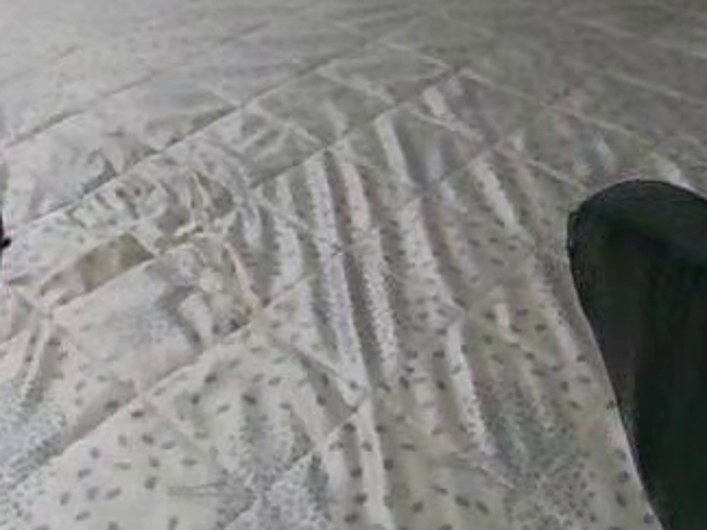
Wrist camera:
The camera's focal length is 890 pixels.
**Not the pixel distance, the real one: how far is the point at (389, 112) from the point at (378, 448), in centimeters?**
35.0 centimeters

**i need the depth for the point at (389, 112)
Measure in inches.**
30.6 inches

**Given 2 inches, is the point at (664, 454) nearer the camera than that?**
no

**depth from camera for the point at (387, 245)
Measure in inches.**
25.5 inches

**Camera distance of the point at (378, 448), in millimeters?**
518 millimeters

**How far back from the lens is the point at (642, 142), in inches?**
30.4 inches

